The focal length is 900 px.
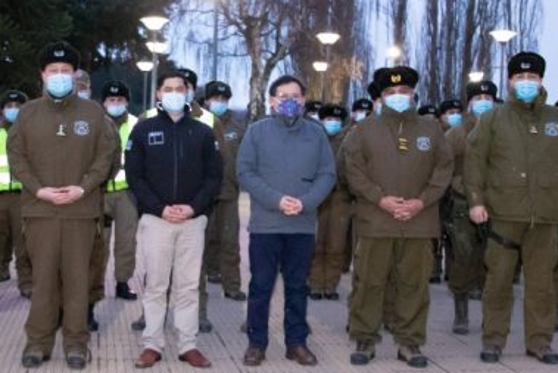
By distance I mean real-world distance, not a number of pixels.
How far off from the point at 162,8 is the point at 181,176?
939 inches

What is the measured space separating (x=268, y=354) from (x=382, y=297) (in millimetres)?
919

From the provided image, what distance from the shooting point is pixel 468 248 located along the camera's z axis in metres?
8.10

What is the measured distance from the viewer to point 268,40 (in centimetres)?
2748

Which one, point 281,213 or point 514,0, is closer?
point 281,213

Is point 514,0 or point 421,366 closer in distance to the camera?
point 421,366

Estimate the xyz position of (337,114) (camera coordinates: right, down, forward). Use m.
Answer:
(0.64, -0.80, 10.18)

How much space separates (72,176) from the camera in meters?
6.13

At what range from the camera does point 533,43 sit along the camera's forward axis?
33.9 m

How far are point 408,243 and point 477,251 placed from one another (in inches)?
59.5

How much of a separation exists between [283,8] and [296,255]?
68.9ft

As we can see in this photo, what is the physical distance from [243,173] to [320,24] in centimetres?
2112

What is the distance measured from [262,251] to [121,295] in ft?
9.49

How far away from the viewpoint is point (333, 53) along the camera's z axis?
92.0 feet

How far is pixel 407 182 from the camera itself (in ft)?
21.8

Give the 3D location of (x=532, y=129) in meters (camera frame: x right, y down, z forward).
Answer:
(1.82, -0.43, 6.88)

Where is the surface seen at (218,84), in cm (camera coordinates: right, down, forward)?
(-59, -100, 889)

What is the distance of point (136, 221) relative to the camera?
846cm

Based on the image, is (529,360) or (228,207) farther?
(228,207)

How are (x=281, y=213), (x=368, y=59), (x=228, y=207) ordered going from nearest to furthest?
1. (x=281, y=213)
2. (x=228, y=207)
3. (x=368, y=59)

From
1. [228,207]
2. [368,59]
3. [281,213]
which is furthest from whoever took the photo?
[368,59]

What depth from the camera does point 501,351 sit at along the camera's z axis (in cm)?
696

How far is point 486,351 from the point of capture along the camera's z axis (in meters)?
6.87
